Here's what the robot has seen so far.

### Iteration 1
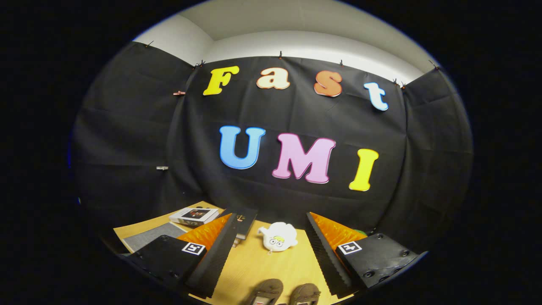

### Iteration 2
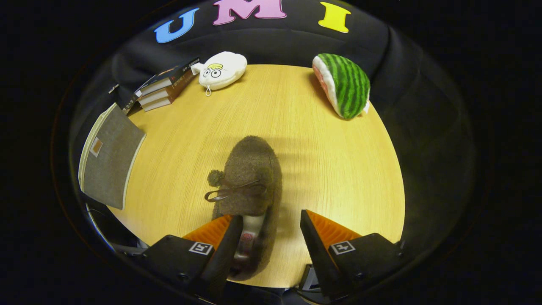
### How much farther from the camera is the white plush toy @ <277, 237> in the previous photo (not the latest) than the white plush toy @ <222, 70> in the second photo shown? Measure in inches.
7.5 inches

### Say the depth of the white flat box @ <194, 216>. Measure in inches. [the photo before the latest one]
21.8 inches

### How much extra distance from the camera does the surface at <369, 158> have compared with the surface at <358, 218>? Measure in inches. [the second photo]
2.5 inches

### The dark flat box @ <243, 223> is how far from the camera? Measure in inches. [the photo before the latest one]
21.9 inches

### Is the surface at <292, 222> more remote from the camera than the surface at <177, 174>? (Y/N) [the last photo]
N

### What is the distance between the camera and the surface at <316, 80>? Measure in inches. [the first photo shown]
31.7 inches

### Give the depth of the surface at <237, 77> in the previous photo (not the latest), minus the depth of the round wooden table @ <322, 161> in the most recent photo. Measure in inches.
26.0 inches

